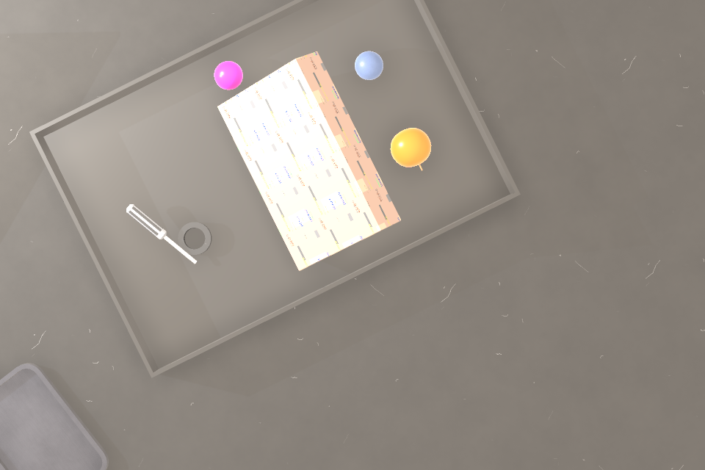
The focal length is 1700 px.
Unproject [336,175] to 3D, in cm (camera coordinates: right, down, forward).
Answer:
(-2.2, -8.5, 240.7)

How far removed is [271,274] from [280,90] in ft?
0.953

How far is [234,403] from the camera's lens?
254.2 centimetres

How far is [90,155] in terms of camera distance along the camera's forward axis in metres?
2.539

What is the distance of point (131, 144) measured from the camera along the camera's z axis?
2.540 m

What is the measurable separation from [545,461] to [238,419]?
18.29 inches

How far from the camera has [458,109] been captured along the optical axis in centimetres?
254.1

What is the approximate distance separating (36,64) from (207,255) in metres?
0.384

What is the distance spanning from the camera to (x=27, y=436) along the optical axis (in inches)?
99.91

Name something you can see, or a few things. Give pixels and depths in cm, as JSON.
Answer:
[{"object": "box", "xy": [308, 161], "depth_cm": 243.0}, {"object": "screwdriver", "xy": [153, 228], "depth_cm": 250.0}]

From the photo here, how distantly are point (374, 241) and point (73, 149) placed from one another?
0.473 metres

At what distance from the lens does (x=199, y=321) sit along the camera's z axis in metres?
2.539

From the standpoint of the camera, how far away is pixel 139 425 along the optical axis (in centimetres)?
254.1

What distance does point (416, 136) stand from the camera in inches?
97.87

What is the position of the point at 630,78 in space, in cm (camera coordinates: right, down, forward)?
(41.7, -23.5, 254.5)
